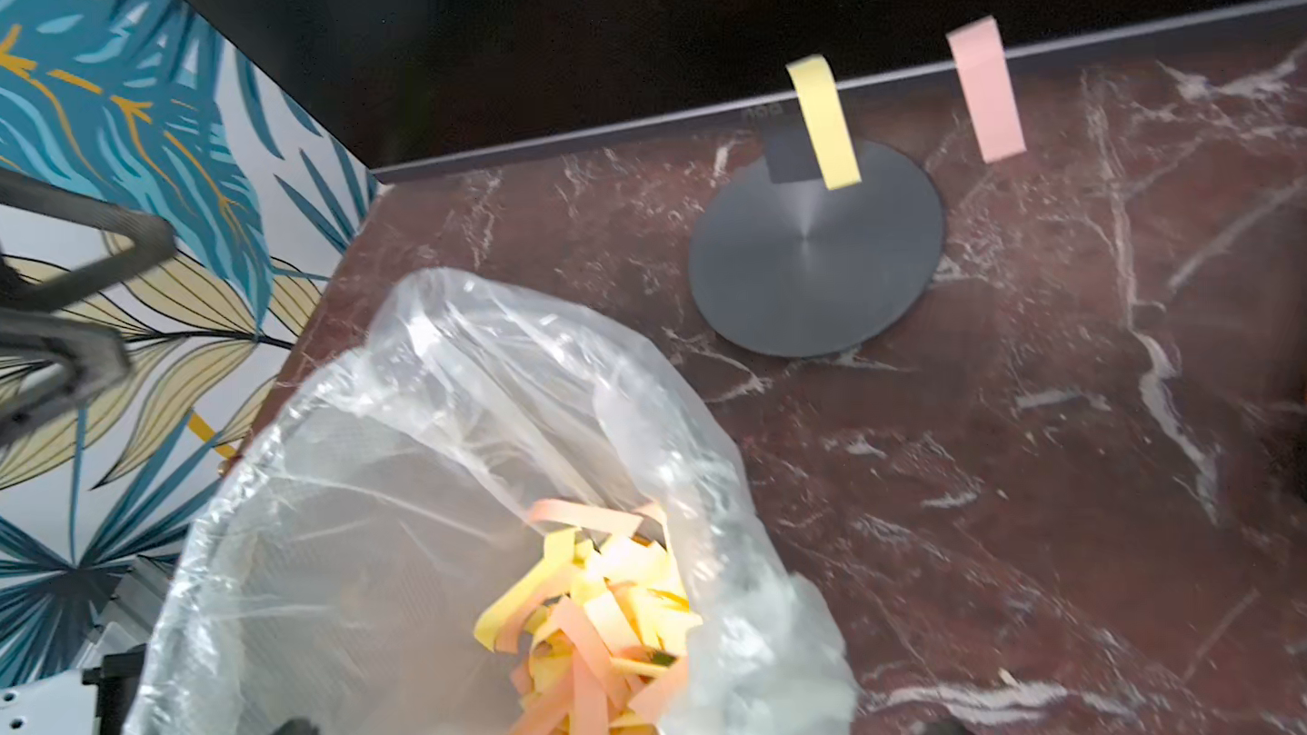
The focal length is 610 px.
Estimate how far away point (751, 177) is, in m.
0.542
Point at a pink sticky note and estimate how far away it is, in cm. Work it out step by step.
Location: (979, 52)
Opposite edges: (969, 24), (1008, 156)
Span in pixels = √((1008 − 969)² + (156 − 24)²) = 138 px
True span ≈ 7.2 cm
Distance from the camera = focal length × true span / span in pixels = 610 × 7.2 / 138 = 31.8 cm
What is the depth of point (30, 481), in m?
0.609
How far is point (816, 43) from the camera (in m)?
0.308
